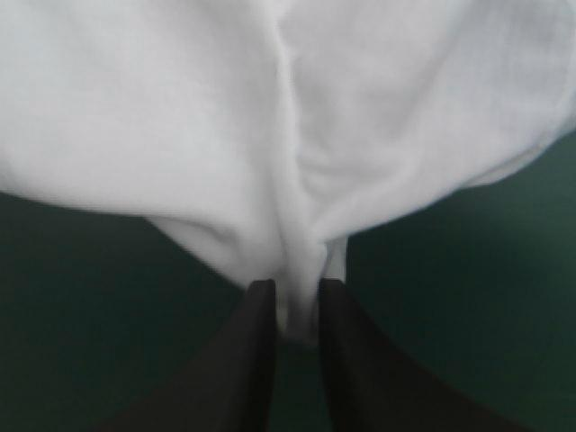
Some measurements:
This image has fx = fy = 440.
At what distance from the camera does the T-shirt at <298, 170> appear? Tell me briefly.
=> 5.2 inches, roughly.
Distance from camera to the point at <431, 344>: does it exceed 10 inches? Answer yes or no.
=> No
Measure the T-shirt at <298, 170> to the point at <549, 355>, straight line. Tell me briefly.
=> Close to 3.7 inches.
Give me the depth of the point at <356, 89>. Tell me briefly.
=> Maybe 4.9 inches.
At what distance from the camera does the point at <325, 183> appear? Tell me briefly.
=> The depth is 5.1 inches.
If I'm looking through this camera, how far away is the point at <530, 28>? Tell me briefly.
=> About 4.5 inches from the camera.
